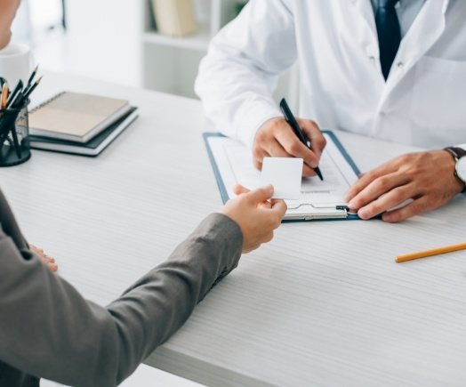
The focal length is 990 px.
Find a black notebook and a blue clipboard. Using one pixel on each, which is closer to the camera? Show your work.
Black notebook: pixel (88, 145), depth ~ 163.9 cm
Blue clipboard: pixel (305, 219), depth ~ 148.9 cm
Compare the depths: 148.9 < 163.9
Closer to the camera: blue clipboard
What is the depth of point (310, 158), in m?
1.583
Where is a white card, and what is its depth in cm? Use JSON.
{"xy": [283, 176], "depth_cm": 151.4}
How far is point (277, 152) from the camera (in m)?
1.629
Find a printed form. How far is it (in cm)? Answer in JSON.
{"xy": [309, 188], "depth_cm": 157.1}
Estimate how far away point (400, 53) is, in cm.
179.3
